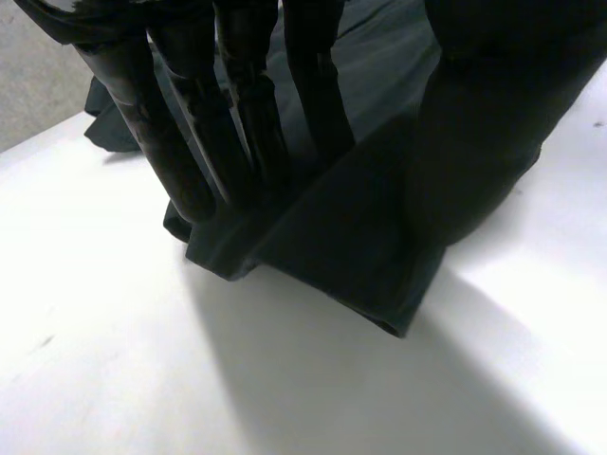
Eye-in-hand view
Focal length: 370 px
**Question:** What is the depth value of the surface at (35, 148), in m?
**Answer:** I'd estimate 0.567 m.

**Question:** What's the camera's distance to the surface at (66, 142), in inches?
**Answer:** Estimated at 21.6 in.

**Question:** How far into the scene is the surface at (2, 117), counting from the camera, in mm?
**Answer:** Maybe 606 mm.

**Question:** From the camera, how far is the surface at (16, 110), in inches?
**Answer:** It's about 24.0 in away.

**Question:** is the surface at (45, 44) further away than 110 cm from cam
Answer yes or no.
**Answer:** no

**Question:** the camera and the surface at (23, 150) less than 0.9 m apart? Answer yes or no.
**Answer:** yes

